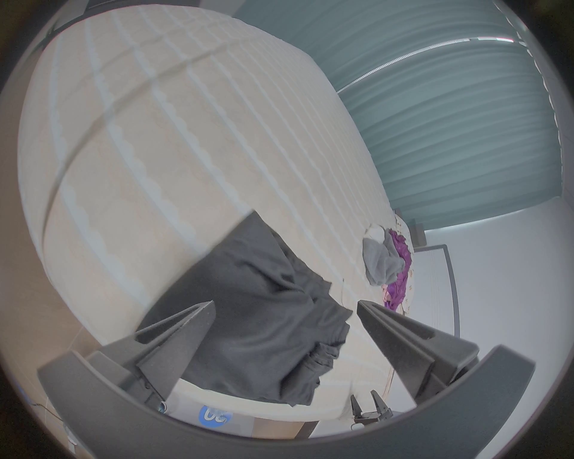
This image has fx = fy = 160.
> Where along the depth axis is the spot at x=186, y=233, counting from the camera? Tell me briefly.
It's 14.6 cm away.
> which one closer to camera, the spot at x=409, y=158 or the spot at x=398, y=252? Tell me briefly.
The spot at x=398, y=252 sits closer.
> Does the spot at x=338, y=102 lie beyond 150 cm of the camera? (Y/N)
N
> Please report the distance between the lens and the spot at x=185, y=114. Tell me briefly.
That's 15.6 cm.
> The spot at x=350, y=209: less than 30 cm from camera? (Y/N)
N
